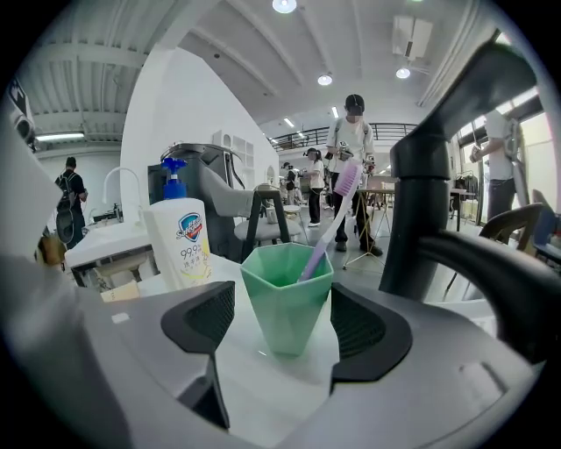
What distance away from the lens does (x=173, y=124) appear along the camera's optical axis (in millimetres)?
1418

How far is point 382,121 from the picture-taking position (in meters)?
3.772

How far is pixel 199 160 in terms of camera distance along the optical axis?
0.833 m

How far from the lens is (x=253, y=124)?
3182 mm

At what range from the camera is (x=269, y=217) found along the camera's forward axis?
785 millimetres

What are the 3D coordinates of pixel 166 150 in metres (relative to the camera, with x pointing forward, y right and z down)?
(0.798, -0.921, -0.559)

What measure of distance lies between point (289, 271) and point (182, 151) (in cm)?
112.9

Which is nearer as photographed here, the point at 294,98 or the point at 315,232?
the point at 315,232

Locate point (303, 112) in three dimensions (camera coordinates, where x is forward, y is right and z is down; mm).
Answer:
(5241, 1086, -5068)

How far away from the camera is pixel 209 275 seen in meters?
0.188

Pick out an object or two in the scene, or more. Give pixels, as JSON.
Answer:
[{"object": "cup", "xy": [287, 294]}, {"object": "pink toothbrush", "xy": [347, 180]}]

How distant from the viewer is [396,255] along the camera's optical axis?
7.9cm

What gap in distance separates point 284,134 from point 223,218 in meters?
6.751

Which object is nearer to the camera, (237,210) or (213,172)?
(237,210)

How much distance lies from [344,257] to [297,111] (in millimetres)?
6614

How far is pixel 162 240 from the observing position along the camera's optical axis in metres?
0.125

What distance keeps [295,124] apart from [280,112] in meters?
0.970

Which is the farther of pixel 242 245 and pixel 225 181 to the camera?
pixel 242 245
